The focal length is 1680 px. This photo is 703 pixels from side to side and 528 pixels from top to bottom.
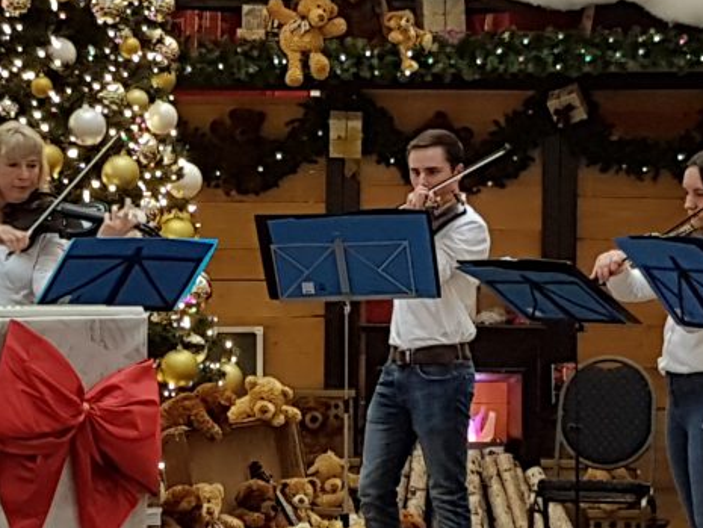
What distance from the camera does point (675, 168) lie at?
338 inches

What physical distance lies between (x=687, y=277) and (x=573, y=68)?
4132 millimetres

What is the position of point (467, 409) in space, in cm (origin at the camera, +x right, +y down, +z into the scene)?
(37, 46, 534)

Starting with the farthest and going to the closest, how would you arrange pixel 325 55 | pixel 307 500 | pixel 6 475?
1. pixel 325 55
2. pixel 307 500
3. pixel 6 475

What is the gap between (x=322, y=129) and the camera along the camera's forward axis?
8.58 m

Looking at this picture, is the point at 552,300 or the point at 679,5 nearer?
the point at 552,300

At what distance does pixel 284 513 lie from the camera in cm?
643

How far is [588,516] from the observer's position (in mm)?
7042

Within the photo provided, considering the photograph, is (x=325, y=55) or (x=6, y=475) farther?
(x=325, y=55)

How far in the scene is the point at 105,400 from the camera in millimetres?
4321

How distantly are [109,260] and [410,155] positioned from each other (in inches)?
46.2

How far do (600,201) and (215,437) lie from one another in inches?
113

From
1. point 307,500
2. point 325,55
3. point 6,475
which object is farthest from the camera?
point 325,55

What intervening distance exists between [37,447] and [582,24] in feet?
16.8

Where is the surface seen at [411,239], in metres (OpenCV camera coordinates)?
(0.17, -0.07, 4.70)

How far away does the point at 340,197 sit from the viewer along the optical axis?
8670mm

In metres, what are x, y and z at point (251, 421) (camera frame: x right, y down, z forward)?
(-0.41, 0.64, 6.81)

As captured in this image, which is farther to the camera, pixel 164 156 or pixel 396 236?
pixel 164 156

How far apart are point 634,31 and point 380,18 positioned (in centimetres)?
123

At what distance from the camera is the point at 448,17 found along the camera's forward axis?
8.52 metres

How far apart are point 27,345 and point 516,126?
4820 mm

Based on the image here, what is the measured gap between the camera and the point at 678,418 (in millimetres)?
4866

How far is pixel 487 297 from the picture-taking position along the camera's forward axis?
8.80 metres
